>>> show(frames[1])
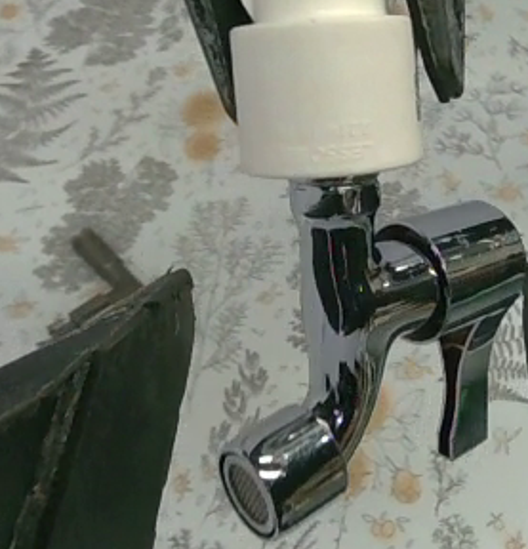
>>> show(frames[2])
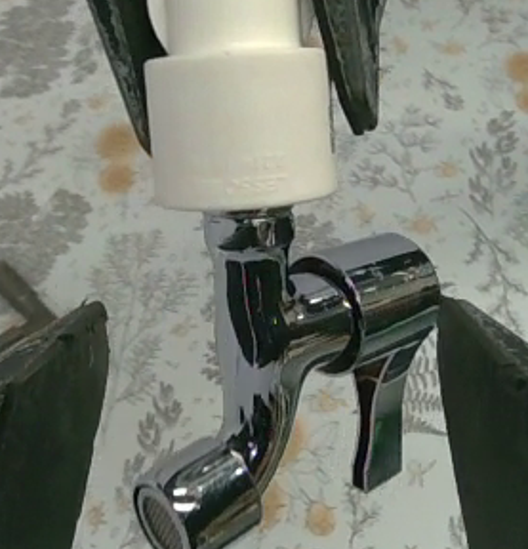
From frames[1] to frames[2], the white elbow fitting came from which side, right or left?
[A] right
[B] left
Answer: A
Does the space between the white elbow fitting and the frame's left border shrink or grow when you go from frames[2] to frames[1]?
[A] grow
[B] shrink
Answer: A
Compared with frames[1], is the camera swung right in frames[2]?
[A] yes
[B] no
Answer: A
